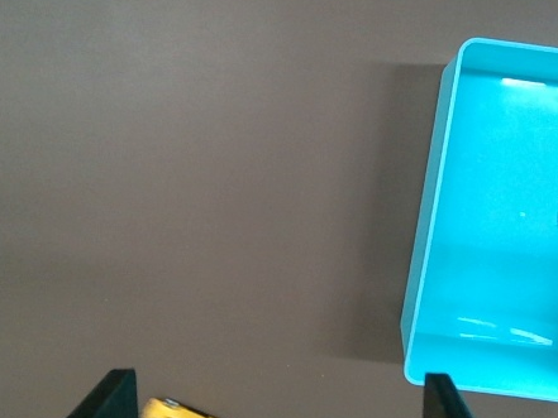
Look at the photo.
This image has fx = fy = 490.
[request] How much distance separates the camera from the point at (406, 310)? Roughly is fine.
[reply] 51 cm
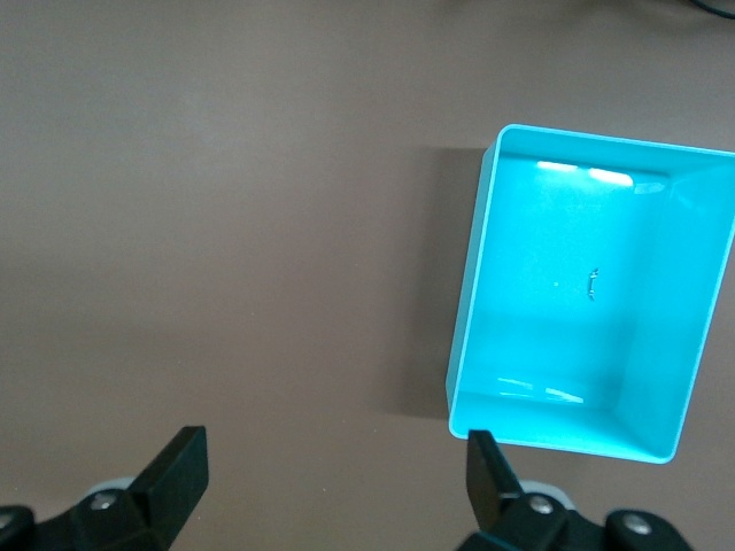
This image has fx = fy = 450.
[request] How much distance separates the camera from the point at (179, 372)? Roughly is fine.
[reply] 57 cm
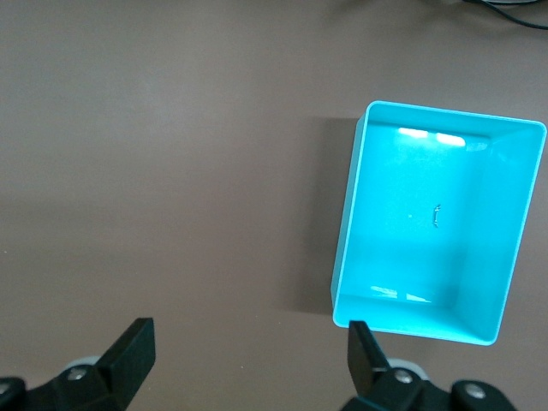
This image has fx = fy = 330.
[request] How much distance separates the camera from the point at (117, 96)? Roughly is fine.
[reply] 54 cm
